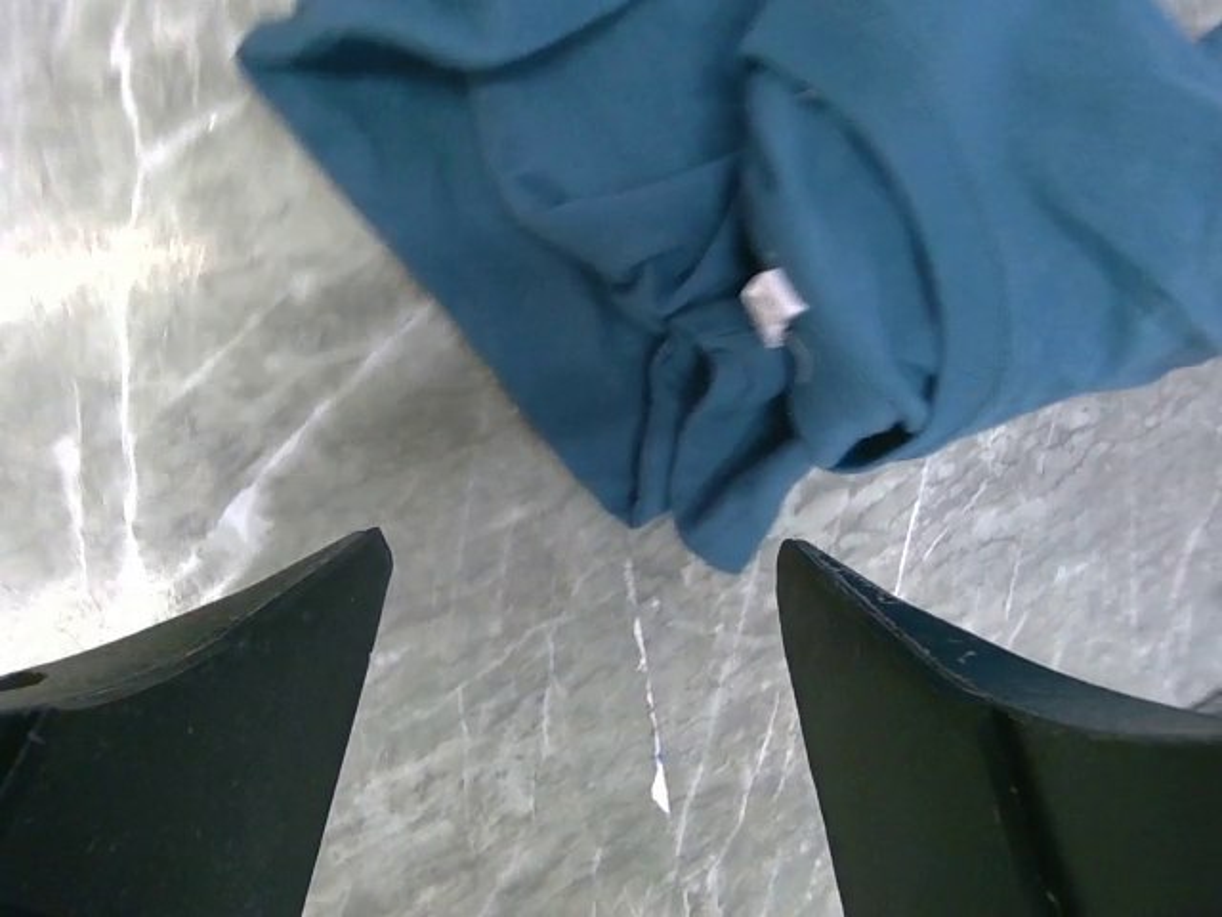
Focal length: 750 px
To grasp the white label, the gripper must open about 0.5 inches.
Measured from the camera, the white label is 7.9 inches away.
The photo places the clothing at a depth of 8.0 inches.
